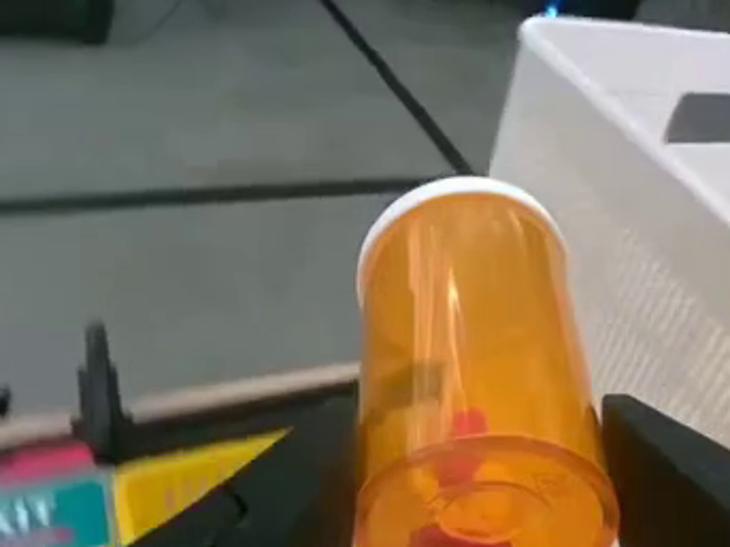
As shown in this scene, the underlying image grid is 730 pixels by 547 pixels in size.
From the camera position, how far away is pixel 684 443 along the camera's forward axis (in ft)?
0.27

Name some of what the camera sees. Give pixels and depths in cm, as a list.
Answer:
- small translucent orange pill bottle (471,394): 9.8 cm

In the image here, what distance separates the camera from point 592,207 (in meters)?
0.22

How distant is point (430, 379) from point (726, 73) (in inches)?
11.23

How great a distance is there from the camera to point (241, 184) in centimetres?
208.1

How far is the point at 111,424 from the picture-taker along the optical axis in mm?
316

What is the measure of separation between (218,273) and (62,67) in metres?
1.16

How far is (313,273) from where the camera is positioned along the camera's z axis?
182.4 centimetres

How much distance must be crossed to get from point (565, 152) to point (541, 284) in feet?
0.42

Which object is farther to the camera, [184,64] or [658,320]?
[184,64]

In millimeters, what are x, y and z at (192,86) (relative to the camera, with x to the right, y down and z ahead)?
(-598, -655, 2504)

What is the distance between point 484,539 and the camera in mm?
102

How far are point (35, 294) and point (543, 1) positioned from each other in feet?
9.81

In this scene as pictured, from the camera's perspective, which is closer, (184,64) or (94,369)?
(94,369)

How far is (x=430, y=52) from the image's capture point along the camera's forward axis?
10.484ft

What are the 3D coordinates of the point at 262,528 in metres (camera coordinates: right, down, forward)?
(-0.010, 0.024, 0.065)

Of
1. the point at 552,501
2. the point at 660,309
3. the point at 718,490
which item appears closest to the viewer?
the point at 718,490

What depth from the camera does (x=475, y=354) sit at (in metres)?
0.10
